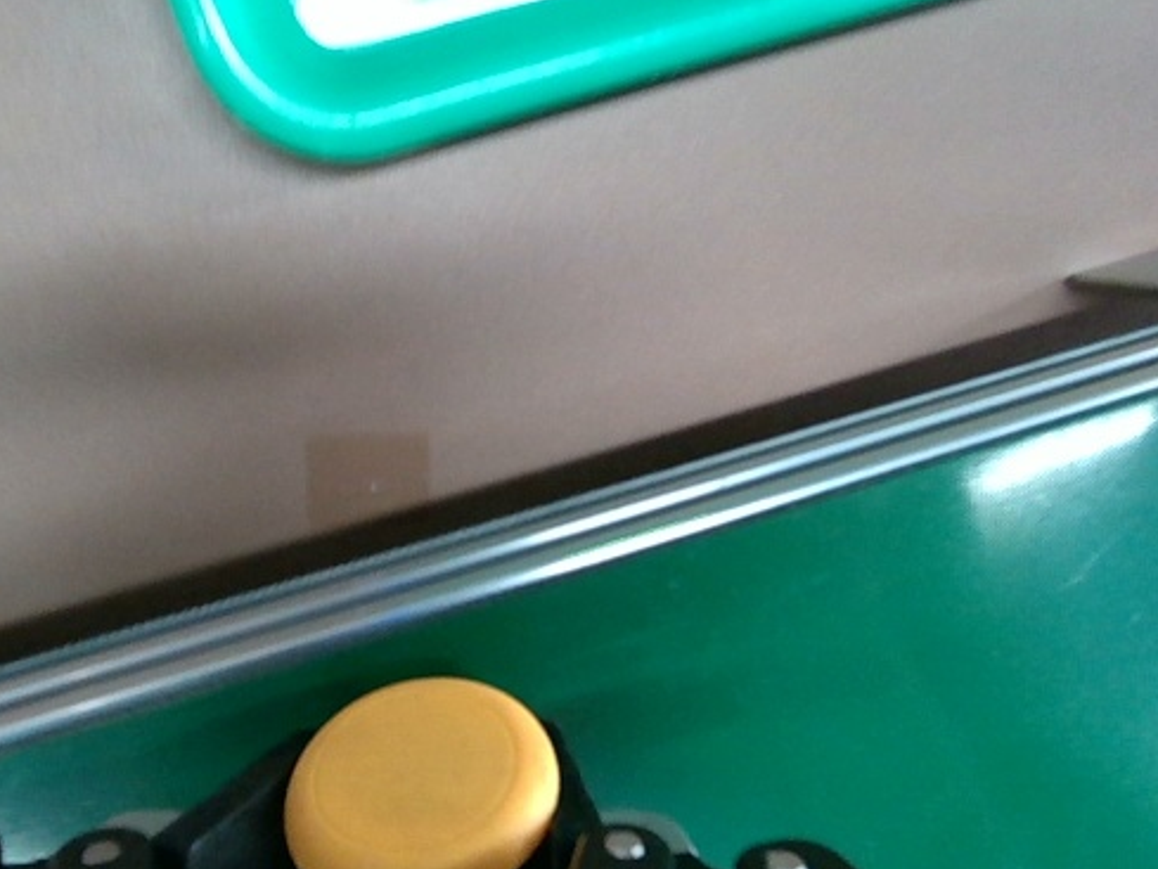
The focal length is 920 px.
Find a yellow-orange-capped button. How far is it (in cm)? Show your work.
Location: (425, 794)
Opposite edges: (287, 796), (557, 796)
Size in pixels = 557 - 287 = 270 px
Actual size: about 3.7 cm
Depth = focal length * actual size / size in pixels = 920 * 3.7 / 270 = 12.6 cm
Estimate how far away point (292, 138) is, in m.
0.175
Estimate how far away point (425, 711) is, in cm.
13.8
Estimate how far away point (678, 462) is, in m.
0.236
